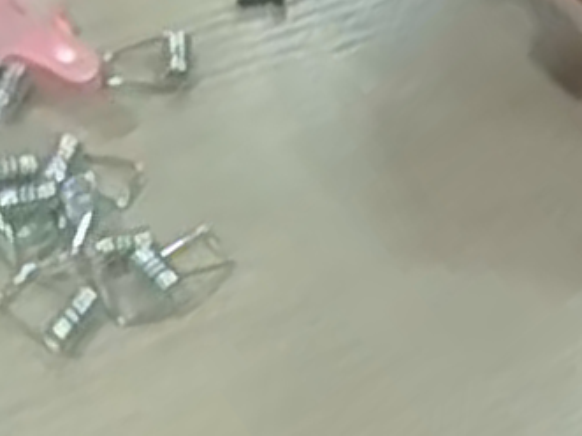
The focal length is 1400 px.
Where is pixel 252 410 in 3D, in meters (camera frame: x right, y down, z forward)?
(-0.008, 0.042, 0.305)

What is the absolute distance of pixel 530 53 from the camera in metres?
0.364

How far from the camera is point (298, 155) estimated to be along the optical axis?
345 millimetres

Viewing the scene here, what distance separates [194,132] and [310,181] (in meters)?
0.033

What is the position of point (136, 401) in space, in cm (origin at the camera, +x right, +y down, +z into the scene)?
(-3.4, 4.0, 30.5)

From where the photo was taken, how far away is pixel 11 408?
0.305m

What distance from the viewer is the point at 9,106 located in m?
0.351

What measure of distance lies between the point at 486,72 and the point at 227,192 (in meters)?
0.075

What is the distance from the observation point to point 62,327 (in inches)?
12.24

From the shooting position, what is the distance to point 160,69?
35.8 cm

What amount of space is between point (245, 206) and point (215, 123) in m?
0.026

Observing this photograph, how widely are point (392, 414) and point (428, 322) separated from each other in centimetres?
2.5

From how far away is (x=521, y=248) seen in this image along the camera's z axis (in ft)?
1.078

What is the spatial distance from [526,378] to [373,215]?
0.055 m

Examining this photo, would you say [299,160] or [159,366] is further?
[299,160]

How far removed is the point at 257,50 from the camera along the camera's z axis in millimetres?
365

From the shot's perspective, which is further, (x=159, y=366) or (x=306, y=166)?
(x=306, y=166)

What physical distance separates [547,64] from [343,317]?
0.306ft

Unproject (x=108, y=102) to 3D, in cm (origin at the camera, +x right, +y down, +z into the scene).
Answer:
(-4.6, -2.9, 35.4)

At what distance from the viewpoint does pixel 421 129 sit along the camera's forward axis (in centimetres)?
35.0

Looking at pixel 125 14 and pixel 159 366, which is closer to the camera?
pixel 159 366
